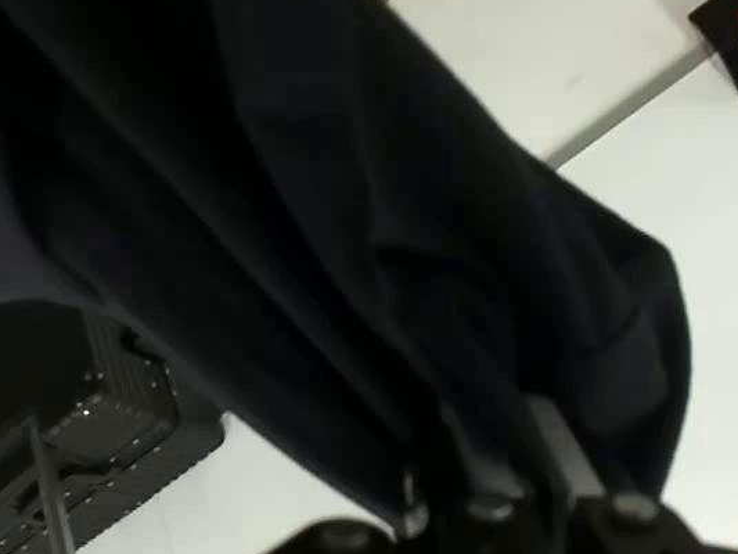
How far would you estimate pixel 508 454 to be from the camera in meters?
0.146

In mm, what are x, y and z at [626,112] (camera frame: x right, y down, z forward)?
(349, -222, 1430)

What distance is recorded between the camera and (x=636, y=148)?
1.399 m

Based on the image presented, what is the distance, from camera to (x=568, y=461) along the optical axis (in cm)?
14.6

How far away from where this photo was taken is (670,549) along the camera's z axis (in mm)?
121

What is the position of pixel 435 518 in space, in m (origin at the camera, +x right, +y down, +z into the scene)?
(0.009, 0.032, 0.134)

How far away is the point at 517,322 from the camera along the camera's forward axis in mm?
162

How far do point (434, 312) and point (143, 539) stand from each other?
1.575m

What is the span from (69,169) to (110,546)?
5.293ft

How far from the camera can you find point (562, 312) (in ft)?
0.519

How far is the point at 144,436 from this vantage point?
1.396 meters

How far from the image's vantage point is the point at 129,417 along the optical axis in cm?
134.0

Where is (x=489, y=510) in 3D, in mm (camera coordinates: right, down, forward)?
(15, 30, 129)

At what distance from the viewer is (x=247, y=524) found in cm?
152.9
